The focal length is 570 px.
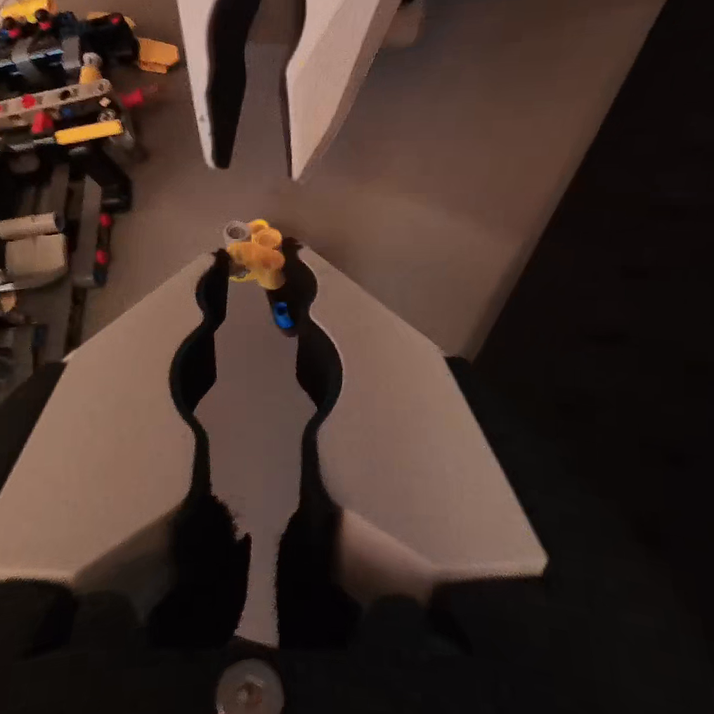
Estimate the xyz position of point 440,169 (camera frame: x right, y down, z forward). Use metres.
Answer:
(0.028, -0.068, 0.203)

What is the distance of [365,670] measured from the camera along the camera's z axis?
0.055 m

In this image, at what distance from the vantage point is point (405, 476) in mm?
79

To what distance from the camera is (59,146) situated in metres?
0.178

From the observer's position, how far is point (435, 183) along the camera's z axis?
20.2 centimetres

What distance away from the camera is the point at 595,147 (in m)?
0.190

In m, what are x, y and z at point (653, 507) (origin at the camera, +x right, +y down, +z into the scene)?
(0.067, 0.033, 0.149)

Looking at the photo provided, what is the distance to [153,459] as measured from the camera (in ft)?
0.245

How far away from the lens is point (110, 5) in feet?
0.811

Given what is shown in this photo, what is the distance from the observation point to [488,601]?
6.7 centimetres

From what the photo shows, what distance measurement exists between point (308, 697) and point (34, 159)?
8.50 inches

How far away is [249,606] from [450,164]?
0.159 m

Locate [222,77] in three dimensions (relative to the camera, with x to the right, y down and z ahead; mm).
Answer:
(-38, -79, 149)

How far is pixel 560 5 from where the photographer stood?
0.219 meters
